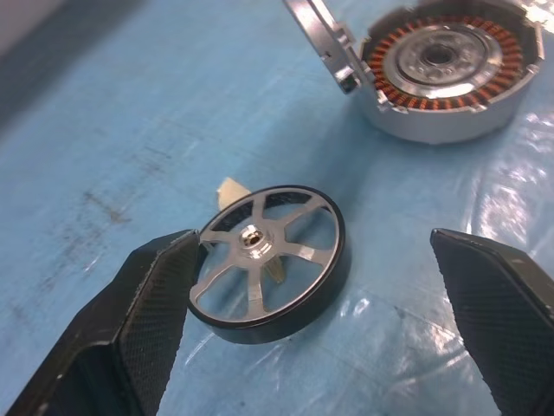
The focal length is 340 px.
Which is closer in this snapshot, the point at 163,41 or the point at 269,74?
the point at 269,74

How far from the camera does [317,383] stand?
0.157 m

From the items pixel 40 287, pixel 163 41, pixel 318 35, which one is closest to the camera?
pixel 318 35

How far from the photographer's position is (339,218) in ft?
0.551

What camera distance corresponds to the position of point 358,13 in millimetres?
280

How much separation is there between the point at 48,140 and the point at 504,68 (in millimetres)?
378

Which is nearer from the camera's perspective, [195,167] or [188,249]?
[188,249]

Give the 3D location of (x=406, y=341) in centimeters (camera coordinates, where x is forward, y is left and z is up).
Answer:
(15.5, -5.8, -5.9)

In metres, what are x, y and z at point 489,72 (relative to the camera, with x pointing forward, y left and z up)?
(0.177, -0.110, 0.073)

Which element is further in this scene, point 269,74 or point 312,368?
point 269,74

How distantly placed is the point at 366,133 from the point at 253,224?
9.9 cm

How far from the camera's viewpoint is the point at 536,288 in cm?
6.6

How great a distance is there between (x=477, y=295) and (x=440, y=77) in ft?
0.486

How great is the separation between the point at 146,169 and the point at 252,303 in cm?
16.2

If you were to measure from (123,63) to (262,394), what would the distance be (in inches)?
13.79

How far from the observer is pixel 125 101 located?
1.057 feet

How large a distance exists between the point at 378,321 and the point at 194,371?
0.097m

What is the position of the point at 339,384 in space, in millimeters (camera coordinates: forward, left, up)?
(154, -28, -79)

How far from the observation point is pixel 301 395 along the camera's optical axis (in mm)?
156

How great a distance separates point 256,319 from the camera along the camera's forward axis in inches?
5.82

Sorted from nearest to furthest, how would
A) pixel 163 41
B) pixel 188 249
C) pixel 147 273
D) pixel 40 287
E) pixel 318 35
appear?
pixel 147 273
pixel 188 249
pixel 318 35
pixel 40 287
pixel 163 41

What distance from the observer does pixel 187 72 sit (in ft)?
1.029

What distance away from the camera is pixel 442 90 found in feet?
0.601
